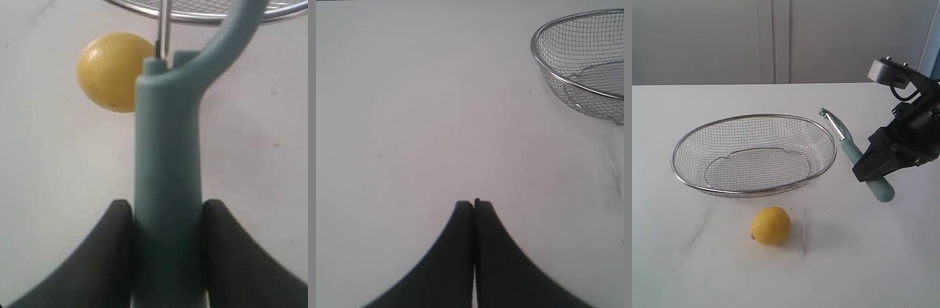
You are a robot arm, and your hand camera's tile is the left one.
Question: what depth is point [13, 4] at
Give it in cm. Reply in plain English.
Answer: Seen from the camera, point [13, 4] lies at a depth of 37.6 cm.

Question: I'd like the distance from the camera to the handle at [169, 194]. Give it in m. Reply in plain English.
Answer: The handle at [169, 194] appears at a camera distance of 0.104 m.

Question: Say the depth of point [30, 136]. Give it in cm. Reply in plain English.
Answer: The distance from the camera to point [30, 136] is 35.9 cm.

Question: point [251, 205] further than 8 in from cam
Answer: Yes

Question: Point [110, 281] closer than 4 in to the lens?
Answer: Yes

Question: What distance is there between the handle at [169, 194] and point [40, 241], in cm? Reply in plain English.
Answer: The handle at [169, 194] and point [40, 241] sit about 27.5 cm from each other.

